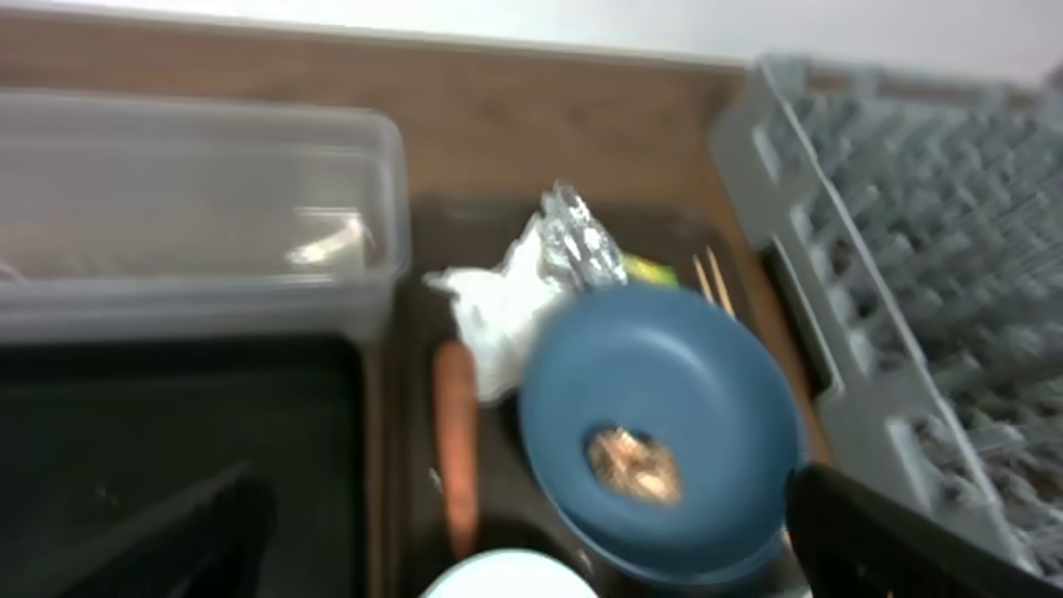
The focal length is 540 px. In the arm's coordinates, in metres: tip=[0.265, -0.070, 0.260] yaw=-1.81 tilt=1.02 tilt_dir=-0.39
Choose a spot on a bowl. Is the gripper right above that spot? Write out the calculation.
Bowl: pixel (666, 399)
Going straight down, the gripper lands at: (423, 585)
Gap right in the image ~ 0.169 m
Gap up in the image ~ 0.131 m
Image right, in the arm's axes = (cos(yaw), sin(yaw)) = (cos(-1.81), sin(-1.81)) = (-0.237, -0.972)
Image up, in the arm's axes = (-sin(yaw), cos(yaw)) = (0.972, -0.237)
Move = gap right * image right + gap up * image up = 0.169 * (-0.237, -0.972) + 0.131 * (0.972, -0.237) = (0.087, -0.195) m
Goal = tip + move = (0.265, -0.070) + (0.087, -0.195) = (0.352, -0.265) m
Distance to move = sqrt(0.087**2 + (-0.195)**2) = 0.214 m
Lined up (within 0.02 m)? 0.214 >= 0.02, so no
